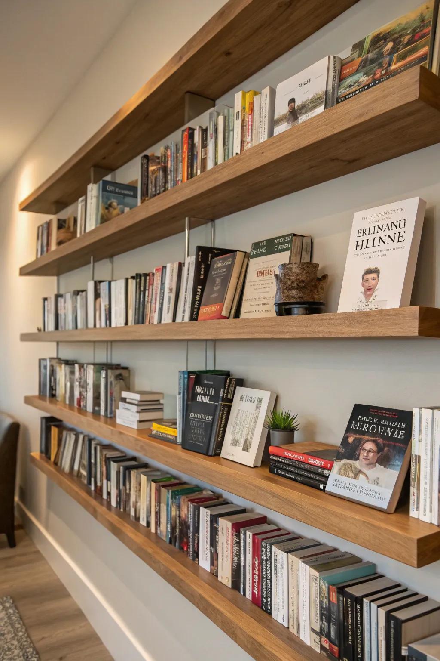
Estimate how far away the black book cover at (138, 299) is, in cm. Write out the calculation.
Edges: (138, 274), (137, 324)
Physical size ≈ 19.3 cm
Apparent size = √((138 - 137)² + (324 - 274)²) = 50 px
Focal length ≈ 510 px
Distance from the camera = focal length · physical size / apparent size = 510 · 19.3 / 50 = 196.9 cm
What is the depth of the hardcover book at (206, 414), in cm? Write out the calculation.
Edges: (207, 373), (196, 453)
Physical size ≈ 23.7 cm
Apparent size = √((207 - 196)² + (453 - 373)²) = 81 px
Distance from the camera = focal length · physical size / apparent size = 510 · 23.7 / 81 = 149.2 cm
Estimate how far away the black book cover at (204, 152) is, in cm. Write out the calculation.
Edges: (204, 127), (203, 172)
Physical size ≈ 13.4 cm
Apparent size = √((204 - 203)² + (172 - 127)²) = 45 px
Distance from the camera = focal length · physical size / apparent size = 510 · 13.4 / 45 = 151.9 cm
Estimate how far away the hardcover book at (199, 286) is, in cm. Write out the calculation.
Edges: (230, 248), (189, 320)
Physical size ≈ 24.9 cm
Apparent size = √((230 - 189)² + (320 - 248)²) = 83 px
Distance from the camera = focal length · physical size / apparent size = 510 · 24.9 / 83 = 153.0 cm
